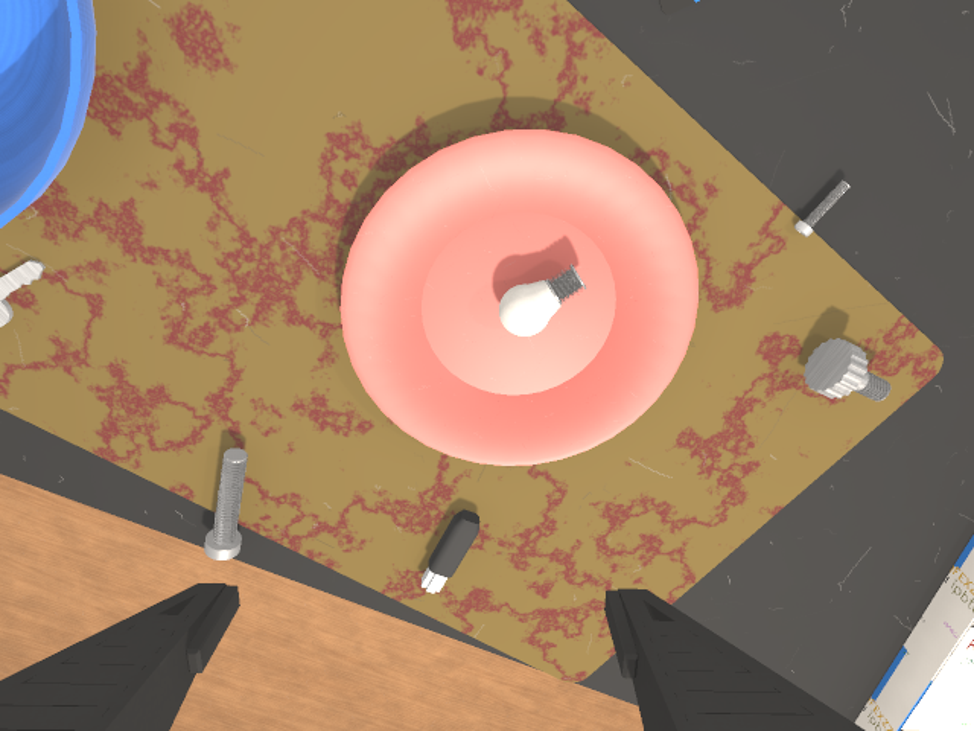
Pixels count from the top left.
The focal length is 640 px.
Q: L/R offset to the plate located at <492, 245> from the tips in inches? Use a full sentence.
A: Measured sideways from the fingers, the position of the plate located at <492, 245> is 0.5 inches to the right.
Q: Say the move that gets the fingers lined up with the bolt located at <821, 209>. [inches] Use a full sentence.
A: Lining up the fingers on the bolt located at <821, 209> means moving them 6.5 inches to the right and 2.1 inches up.
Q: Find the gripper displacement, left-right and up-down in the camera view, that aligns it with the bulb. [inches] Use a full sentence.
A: To line the gripper up with the bulb, it should move 1.3 inches to the right and 0.5 inches up.
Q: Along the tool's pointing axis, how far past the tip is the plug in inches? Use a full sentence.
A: The plug lies ahead of the gripper tips, along the gripper axis, by 8.6 inches.
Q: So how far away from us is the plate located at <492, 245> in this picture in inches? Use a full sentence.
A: From the lens, the plate located at <492, 245> is about 11.5 inches away.
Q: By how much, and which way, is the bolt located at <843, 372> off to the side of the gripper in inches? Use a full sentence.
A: I need to move sideways to line up with the bolt located at <843, 372>, and the move is 7.2 inches to the right.
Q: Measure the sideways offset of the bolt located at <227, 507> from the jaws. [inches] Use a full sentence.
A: The horizontal offset in the image from the tool tip to the bolt located at <227, 507> is 4.9 inches to the left.
